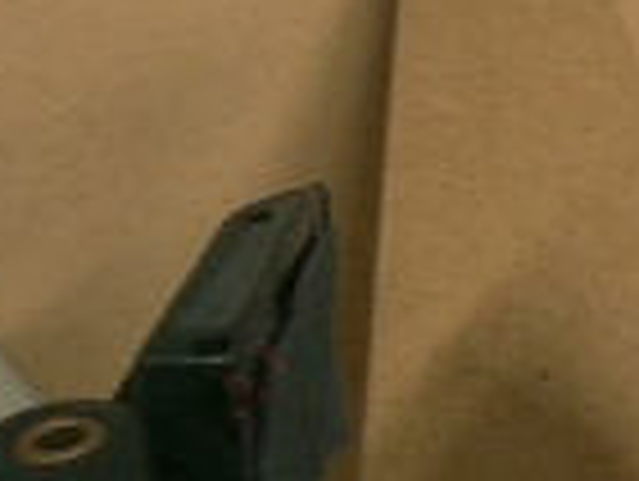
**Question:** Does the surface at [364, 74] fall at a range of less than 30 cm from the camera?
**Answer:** yes

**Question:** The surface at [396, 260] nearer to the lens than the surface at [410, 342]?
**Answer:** no

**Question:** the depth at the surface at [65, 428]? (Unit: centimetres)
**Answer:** about 7.3 cm

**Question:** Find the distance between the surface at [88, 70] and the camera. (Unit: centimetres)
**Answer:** about 17.6 cm

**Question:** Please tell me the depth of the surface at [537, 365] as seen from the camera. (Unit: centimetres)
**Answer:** about 11.3 cm

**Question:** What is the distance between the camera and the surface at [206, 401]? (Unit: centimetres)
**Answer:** about 7.5 cm

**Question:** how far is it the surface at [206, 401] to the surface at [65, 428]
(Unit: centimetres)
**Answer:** about 1.0 cm

